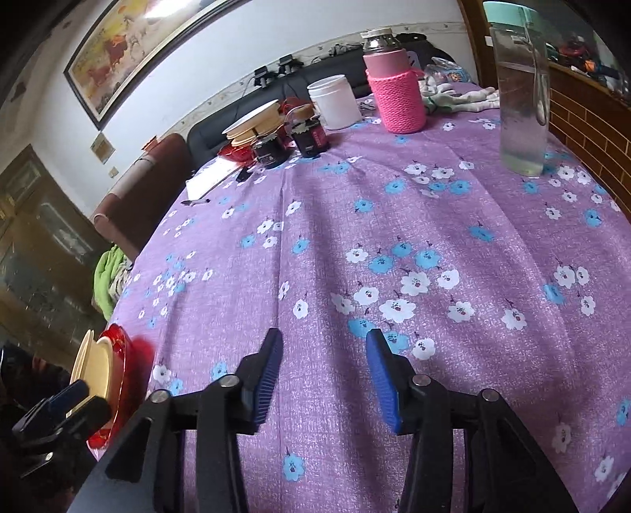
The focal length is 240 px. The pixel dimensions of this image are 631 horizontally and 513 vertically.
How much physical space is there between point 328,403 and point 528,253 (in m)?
0.20

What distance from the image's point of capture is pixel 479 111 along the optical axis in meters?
0.29

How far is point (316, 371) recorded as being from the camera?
0.17 metres

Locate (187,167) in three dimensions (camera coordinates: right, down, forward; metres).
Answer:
(-0.988, -0.770, 1.472)

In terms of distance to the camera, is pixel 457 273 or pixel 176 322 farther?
pixel 176 322

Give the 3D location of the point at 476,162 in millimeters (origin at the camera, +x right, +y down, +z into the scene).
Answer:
(191, -135, 234)

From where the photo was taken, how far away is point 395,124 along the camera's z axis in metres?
0.32

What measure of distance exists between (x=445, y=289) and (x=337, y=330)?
0.09 metres

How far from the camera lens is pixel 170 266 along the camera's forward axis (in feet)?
1.22

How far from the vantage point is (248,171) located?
46.5 cm

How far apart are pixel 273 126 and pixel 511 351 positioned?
54.2 centimetres

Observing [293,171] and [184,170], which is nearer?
[293,171]

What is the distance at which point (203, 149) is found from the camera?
1360mm

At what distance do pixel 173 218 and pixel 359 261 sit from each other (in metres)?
0.50

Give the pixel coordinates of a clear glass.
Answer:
(520, 99)

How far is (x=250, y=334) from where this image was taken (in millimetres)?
218

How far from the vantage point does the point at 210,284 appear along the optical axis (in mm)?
288

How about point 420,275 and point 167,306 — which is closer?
point 420,275
